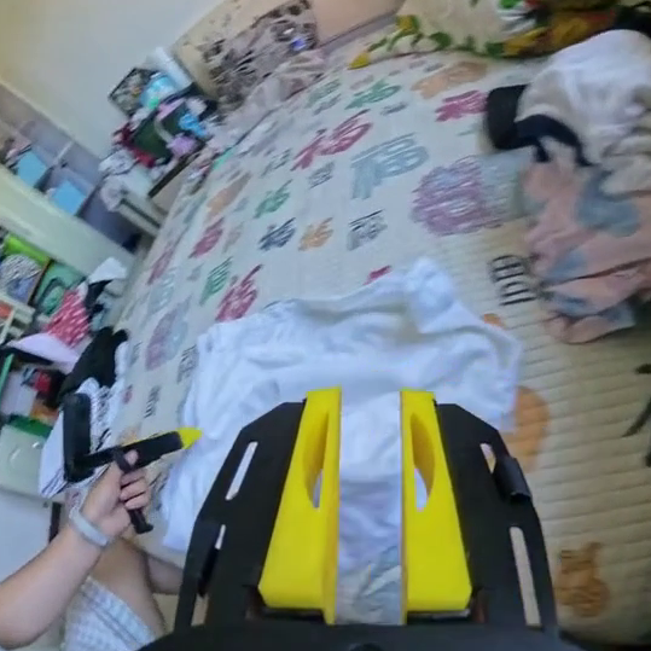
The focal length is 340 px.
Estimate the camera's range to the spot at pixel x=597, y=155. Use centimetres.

18.2 cm

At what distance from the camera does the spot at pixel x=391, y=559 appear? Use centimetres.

22.1 cm

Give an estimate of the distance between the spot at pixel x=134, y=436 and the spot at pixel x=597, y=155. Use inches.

30.7 in

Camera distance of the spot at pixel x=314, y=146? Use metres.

0.739 m

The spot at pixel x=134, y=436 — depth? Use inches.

23.5 in

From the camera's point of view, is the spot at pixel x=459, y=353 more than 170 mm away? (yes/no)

yes

